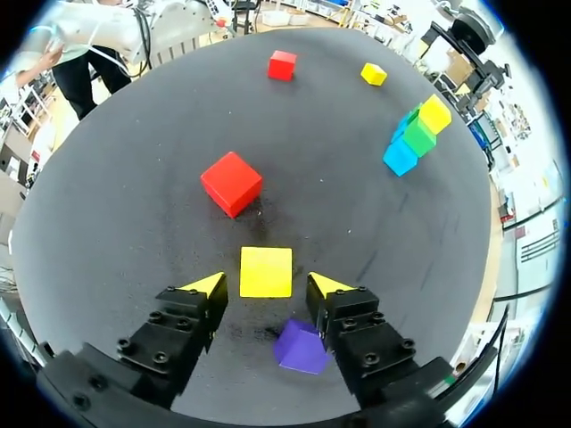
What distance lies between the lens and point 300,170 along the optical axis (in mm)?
162

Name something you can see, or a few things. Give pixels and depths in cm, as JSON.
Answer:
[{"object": "yellow cube", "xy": [267, 272], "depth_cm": 10.5}, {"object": "red cube", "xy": [231, 183], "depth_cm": 11.8}, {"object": "purple cube", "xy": [300, 345], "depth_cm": 9.2}]

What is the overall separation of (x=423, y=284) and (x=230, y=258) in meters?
0.200

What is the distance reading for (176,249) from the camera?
0.422 ft

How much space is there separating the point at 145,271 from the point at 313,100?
0.805 ft

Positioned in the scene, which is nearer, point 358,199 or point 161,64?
point 358,199

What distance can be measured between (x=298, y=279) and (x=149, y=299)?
0.120 meters

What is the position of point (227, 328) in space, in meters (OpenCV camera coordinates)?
(-0.034, 0.089, 0.116)

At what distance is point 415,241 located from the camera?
0.158m

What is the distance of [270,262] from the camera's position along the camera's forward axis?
10.6 centimetres

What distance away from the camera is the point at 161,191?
140 mm

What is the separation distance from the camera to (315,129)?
0.590ft

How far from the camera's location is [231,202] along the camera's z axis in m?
0.115

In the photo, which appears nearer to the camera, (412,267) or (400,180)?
(412,267)

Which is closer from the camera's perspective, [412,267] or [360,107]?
[412,267]

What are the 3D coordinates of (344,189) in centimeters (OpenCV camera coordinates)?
(6.4, -1.7, 16.3)

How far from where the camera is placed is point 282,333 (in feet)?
0.382

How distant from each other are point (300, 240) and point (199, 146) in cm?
12.1
